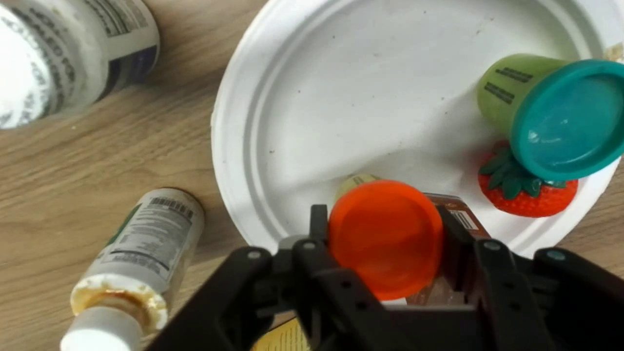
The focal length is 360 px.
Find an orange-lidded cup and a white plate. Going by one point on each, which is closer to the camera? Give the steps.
Orange-lidded cup: pixel (385, 248), depth ≈ 15.1 cm
White plate: pixel (341, 112), depth ≈ 19.5 cm
Comparison: 15.1 < 19.5
Closer to the camera: orange-lidded cup
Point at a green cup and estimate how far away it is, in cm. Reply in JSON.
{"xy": [550, 120], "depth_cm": 14.7}
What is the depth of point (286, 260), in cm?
12.4
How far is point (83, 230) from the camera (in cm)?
22.7
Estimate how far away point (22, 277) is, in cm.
24.4
